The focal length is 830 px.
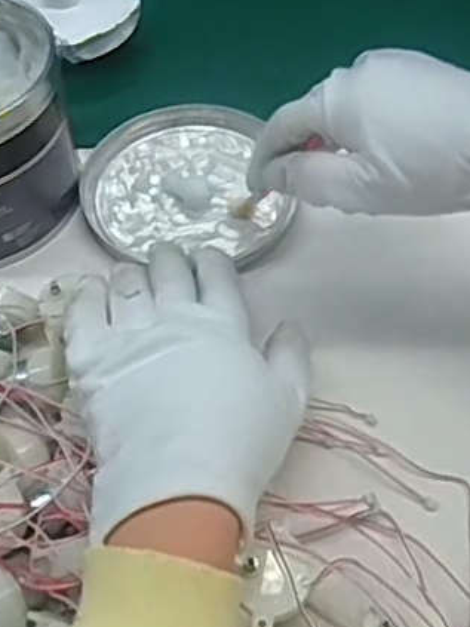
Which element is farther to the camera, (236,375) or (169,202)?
(169,202)

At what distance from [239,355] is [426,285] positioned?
14.3 cm

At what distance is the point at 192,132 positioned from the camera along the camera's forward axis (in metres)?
0.525

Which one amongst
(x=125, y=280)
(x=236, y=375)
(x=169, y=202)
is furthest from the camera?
(x=169, y=202)

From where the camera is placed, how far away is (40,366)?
401 millimetres

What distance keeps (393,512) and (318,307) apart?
0.113 m

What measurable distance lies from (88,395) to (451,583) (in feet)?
0.559

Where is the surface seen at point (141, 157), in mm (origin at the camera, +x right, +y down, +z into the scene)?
(-59, -98, 515)

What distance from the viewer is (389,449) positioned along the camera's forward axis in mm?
403

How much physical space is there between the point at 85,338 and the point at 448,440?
178 millimetres

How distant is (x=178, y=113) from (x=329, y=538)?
27.8 centimetres

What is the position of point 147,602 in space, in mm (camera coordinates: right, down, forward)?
(-28, 93, 287)

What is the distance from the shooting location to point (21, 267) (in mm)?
465

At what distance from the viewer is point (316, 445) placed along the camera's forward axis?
1.329 ft

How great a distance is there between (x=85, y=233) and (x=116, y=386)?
15.2 cm

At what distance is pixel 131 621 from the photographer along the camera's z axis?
283 millimetres

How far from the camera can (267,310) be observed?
44.2 cm

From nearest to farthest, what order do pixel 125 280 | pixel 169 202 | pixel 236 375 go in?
pixel 236 375
pixel 125 280
pixel 169 202

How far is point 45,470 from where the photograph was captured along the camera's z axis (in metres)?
0.370

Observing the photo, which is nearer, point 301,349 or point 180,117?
point 301,349

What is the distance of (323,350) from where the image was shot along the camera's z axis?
0.433m

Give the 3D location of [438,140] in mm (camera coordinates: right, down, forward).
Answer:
(87, -74, 349)
